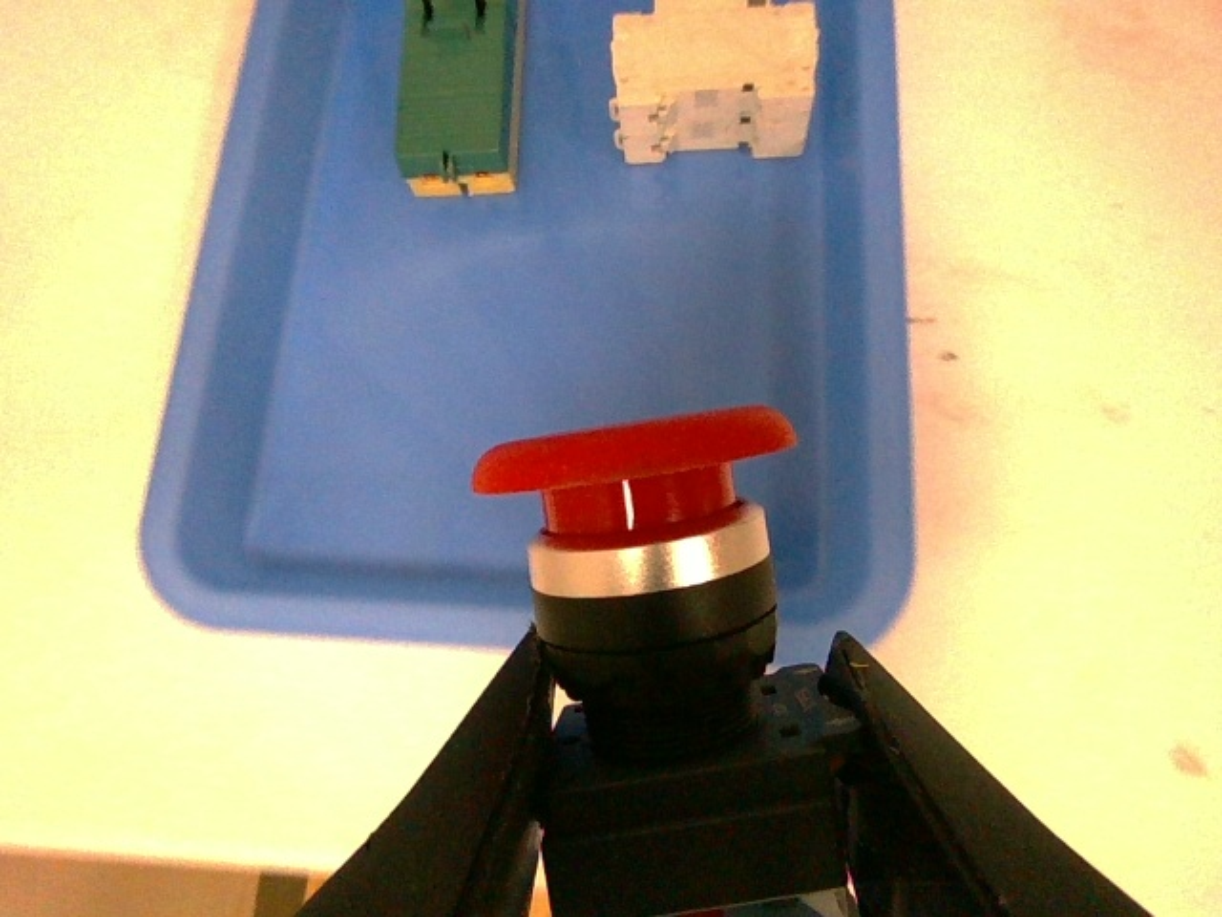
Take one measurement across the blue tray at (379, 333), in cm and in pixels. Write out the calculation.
Physical size ≈ 25.1 cm
Edges: (185, 326), (905, 330)
Size in the image = √((905 - 185)² + (330 - 326)²) = 720 px
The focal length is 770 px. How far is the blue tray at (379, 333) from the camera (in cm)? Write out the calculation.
Depth = focal length · physical size / size in the image = 770 · 25.1 / 720 = 26.8 cm
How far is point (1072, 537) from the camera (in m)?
0.258
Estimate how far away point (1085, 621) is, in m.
0.251
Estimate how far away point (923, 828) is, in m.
0.070
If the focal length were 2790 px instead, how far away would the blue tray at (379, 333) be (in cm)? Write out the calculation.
Depth = focal length · physical size / size in the image = 2790 · 25.1 / 720 = 97.3 cm
